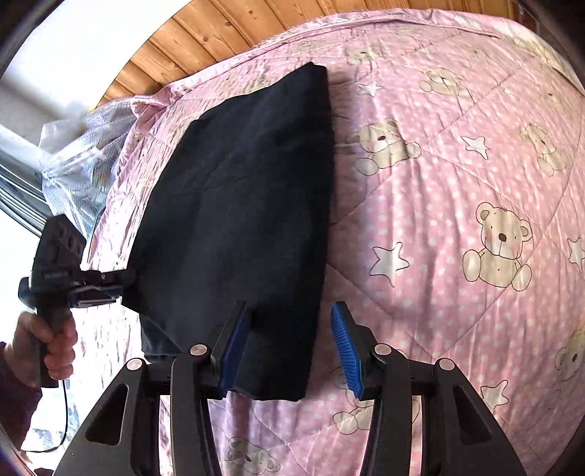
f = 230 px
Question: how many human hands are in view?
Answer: One hand is visible.

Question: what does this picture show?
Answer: A black piece of cloth lies on a pink quilted bedspread with teddy bears and stars, with black gripper fingers in front and a person's hand holding another gripper at the left.

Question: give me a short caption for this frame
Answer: Grippers working with black cloth on a bed

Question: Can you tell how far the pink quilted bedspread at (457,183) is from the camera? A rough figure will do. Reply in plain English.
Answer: The estimated depth of the pink quilted bedspread at (457,183) from the camera is 134 mm.

